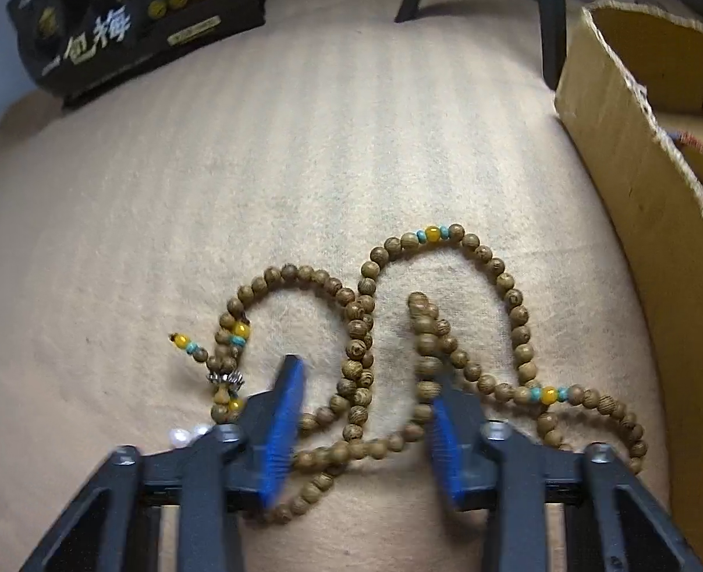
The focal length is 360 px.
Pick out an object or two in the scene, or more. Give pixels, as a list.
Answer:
- wooden bead necklace (427, 327)
- cardboard box (677, 247)

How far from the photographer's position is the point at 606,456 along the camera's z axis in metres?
0.063

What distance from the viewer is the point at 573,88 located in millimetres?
116

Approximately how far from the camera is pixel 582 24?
0.293 ft

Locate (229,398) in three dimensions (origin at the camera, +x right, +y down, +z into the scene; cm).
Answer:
(-4.5, 4.2, 12.3)

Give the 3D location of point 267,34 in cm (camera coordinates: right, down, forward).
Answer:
(-6.5, -18.9, 21.7)

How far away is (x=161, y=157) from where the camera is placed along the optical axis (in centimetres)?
18.3

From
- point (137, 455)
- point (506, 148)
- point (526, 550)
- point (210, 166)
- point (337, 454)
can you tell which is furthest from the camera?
point (210, 166)

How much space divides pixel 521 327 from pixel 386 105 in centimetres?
12.4

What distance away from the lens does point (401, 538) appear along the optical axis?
0.317 feet

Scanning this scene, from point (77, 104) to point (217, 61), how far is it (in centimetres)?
18.7

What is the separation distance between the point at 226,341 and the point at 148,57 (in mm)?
268

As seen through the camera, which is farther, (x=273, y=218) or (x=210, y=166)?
(x=210, y=166)

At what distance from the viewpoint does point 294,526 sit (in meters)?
0.104

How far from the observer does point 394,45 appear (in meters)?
0.184

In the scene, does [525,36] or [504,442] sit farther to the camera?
[525,36]

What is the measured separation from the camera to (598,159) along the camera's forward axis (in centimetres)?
11.4

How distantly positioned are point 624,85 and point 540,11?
0.107 metres
